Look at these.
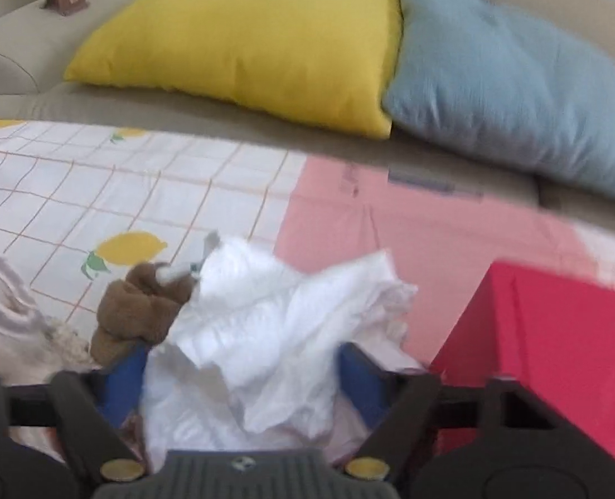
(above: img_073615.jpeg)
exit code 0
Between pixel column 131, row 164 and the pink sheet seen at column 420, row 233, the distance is 0.28 m.
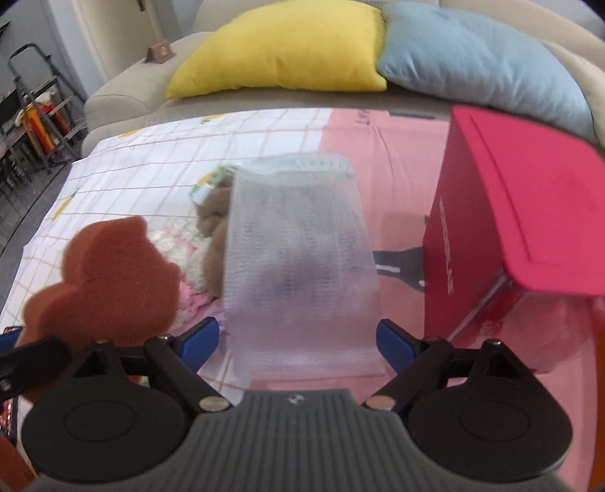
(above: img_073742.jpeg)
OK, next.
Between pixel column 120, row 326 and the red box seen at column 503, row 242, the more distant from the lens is pixel column 120, row 326.
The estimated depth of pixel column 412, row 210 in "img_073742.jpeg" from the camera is 0.24 m.
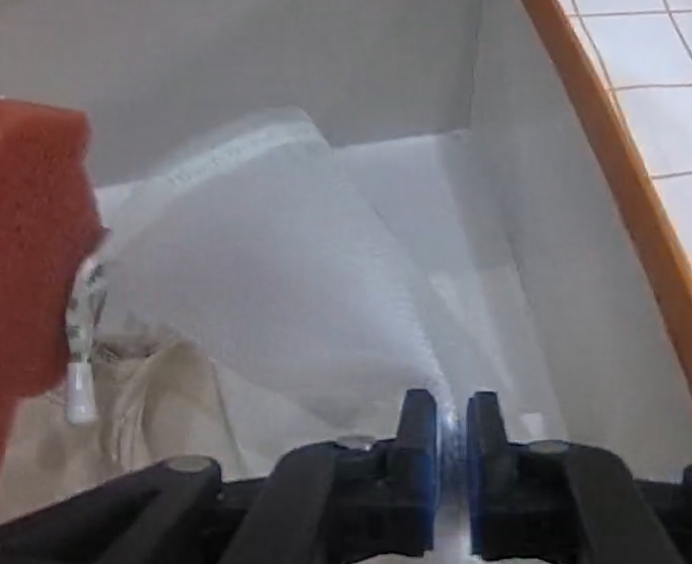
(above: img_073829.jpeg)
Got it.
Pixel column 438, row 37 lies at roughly 0.26 m from the camera.
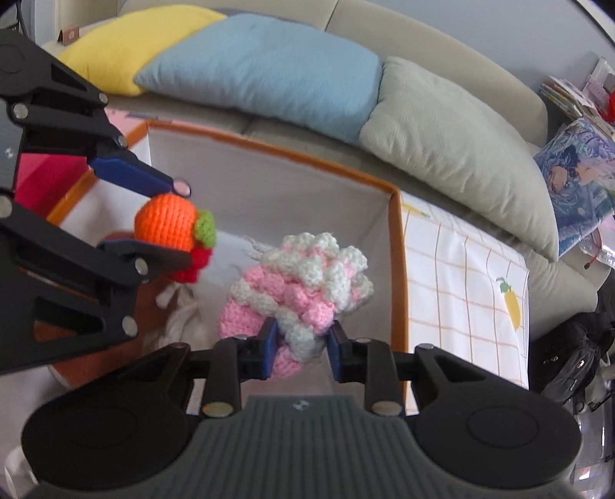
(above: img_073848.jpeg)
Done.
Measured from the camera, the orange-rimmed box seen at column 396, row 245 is 0.18 m away.
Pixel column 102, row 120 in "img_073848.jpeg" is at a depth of 0.10 m.
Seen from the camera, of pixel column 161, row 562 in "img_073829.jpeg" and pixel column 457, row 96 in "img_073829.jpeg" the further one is pixel column 457, row 96 in "img_073829.jpeg".
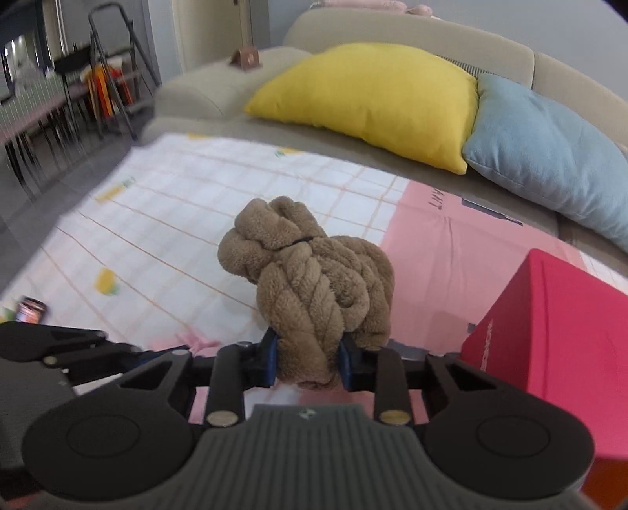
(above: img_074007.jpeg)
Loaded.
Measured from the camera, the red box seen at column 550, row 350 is 0.10 m away.
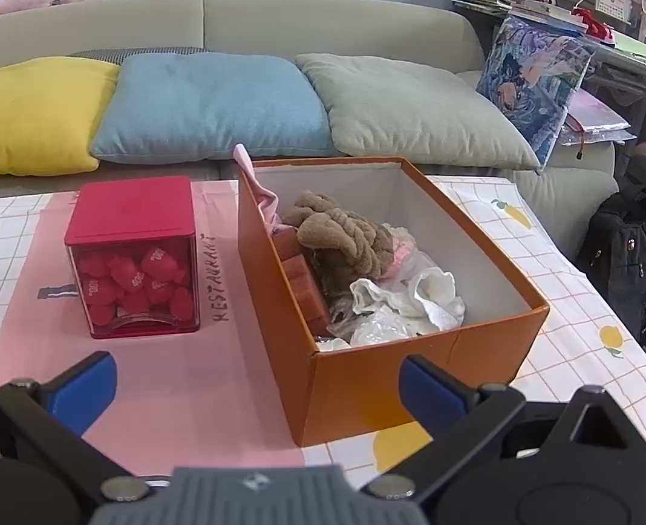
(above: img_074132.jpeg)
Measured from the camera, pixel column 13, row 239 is 0.53 m away.
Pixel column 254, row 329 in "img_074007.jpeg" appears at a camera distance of 0.25 m.
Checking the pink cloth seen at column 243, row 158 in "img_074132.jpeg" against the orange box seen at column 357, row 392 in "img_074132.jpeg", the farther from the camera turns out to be the pink cloth.
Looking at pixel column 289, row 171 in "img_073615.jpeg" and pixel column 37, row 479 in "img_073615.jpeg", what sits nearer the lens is pixel column 37, row 479 in "img_073615.jpeg".
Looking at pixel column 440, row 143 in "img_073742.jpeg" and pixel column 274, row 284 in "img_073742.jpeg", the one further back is pixel column 440, row 143 in "img_073742.jpeg".
